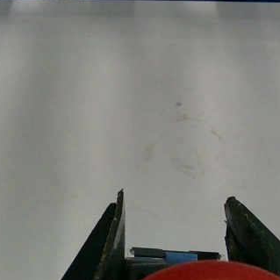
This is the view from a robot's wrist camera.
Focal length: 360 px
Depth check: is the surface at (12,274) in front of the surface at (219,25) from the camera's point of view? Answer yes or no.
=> Yes
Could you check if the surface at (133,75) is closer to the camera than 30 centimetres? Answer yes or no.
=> No
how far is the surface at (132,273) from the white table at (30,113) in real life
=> 29.1 centimetres
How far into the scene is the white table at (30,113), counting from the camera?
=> 36.1 centimetres
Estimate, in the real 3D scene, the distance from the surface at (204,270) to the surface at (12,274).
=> 25.5 centimetres
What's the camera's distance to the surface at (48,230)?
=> 29.5 centimetres
